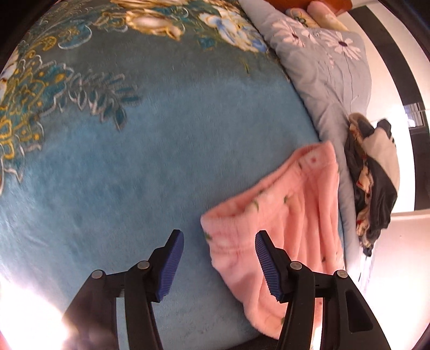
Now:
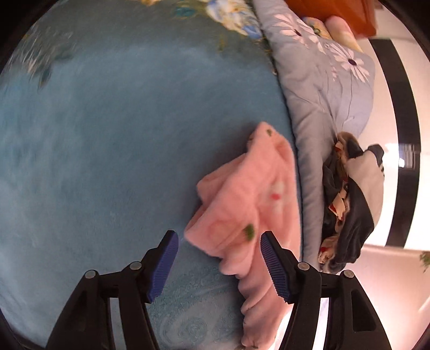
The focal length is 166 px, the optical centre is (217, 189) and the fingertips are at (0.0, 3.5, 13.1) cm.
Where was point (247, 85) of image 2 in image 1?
[275, 100]
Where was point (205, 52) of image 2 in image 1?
[240, 79]
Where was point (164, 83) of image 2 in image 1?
[225, 113]
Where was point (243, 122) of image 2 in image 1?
[282, 132]
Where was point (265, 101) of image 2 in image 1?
[290, 109]
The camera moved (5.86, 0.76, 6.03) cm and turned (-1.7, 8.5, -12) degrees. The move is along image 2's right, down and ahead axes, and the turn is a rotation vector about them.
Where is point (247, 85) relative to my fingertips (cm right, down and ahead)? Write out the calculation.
In image 1: (275, 100)
Lens distortion: too large to triangulate
Estimated depth ~ 22.5 cm
Right of the camera ~ 4.8 cm
Down from the camera ~ -16.7 cm
Offset = (right, down, depth) - fingertips = (4.8, -16.7, 22.5) - (0.0, 3.5, 13.1) = (4.8, -20.2, 9.4) cm
Between the fingers? no
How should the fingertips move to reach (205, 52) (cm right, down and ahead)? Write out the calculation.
In image 1: (240, 79)
Lens distortion: too large to triangulate
Estimated depth ~ 17.0 cm
Right of the camera ~ -1.6 cm
Down from the camera ~ -18.7 cm
Offset = (right, down, depth) - fingertips = (-1.6, -18.7, 17.0) - (0.0, 3.5, 13.1) = (-1.6, -22.2, 3.9) cm
Between the fingers? no
